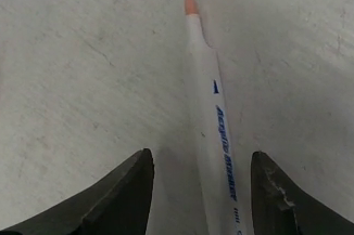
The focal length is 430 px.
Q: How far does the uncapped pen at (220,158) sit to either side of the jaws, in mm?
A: Right: 7 mm
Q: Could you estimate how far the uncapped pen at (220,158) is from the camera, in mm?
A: Around 152 mm
